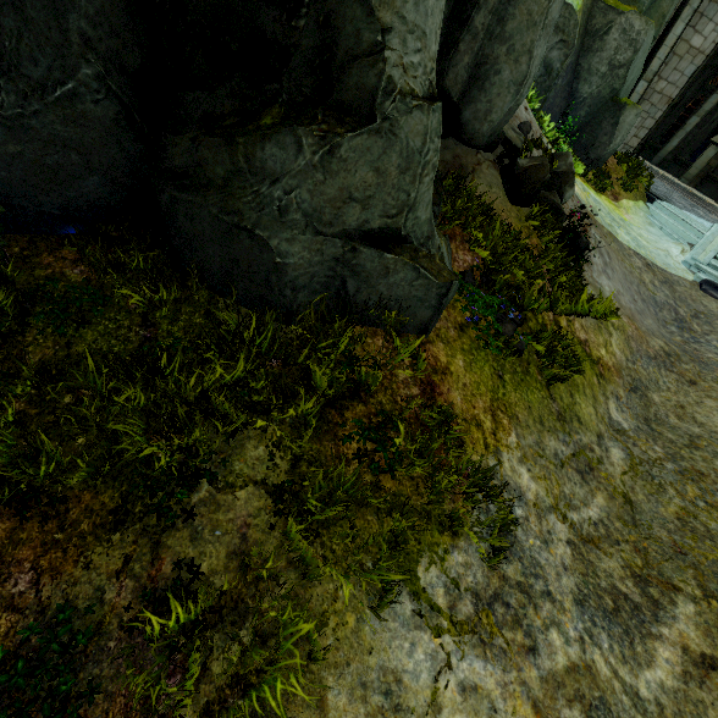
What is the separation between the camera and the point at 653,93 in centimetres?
1757

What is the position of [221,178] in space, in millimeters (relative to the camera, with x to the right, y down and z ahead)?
(-1211, -1586, 3445)

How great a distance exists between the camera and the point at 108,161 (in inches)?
146

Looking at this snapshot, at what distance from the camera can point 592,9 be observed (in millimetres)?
11966

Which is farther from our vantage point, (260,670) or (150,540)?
(150,540)

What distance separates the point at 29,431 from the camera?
9.37 feet

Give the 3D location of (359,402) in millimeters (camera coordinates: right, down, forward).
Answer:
(5, 416, 3744)

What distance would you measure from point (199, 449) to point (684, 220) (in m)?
17.6

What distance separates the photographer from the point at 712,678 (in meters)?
3.57

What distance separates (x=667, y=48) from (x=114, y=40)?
21.1 m

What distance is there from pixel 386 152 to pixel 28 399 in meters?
3.44

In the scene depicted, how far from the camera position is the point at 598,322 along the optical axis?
7.47m

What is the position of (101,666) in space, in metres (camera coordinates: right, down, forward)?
(-1.44, 1.72, 2.16)

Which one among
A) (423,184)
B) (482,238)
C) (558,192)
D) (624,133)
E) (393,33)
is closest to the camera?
(393,33)

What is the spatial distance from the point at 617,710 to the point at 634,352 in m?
6.52

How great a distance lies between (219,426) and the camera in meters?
2.92

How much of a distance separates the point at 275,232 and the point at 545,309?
404 centimetres

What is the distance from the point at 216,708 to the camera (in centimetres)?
217

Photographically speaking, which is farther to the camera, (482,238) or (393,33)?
(482,238)

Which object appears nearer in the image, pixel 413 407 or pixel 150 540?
pixel 150 540

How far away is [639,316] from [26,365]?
34.9 feet

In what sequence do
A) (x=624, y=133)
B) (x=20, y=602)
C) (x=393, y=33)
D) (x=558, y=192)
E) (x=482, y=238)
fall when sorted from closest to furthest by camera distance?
(x=20, y=602)
(x=393, y=33)
(x=482, y=238)
(x=558, y=192)
(x=624, y=133)

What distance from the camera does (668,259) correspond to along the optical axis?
12.3 m
